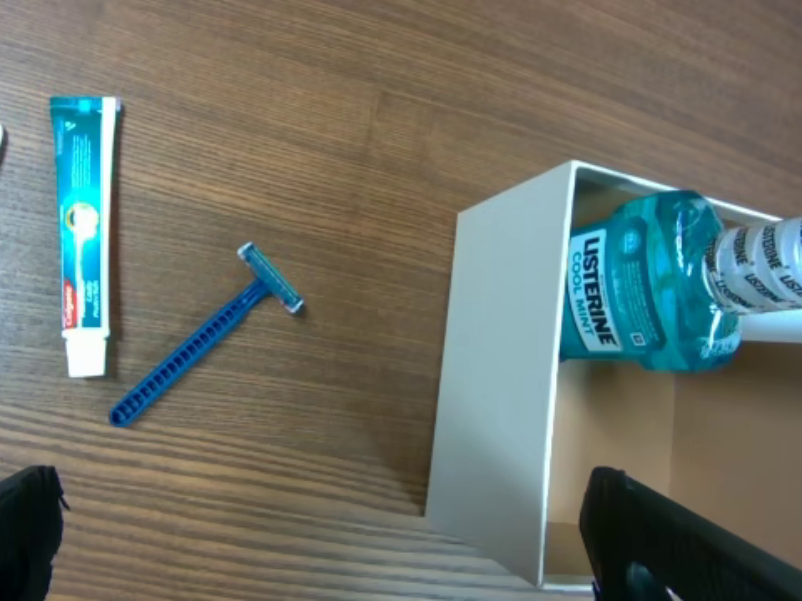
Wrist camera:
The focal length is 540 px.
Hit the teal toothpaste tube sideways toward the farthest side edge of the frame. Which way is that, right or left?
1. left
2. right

2

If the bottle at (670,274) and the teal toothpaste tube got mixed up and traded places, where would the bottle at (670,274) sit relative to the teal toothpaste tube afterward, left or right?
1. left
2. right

1

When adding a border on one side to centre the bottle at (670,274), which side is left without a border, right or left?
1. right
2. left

2

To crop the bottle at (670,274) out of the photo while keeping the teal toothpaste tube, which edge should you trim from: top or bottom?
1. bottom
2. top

1

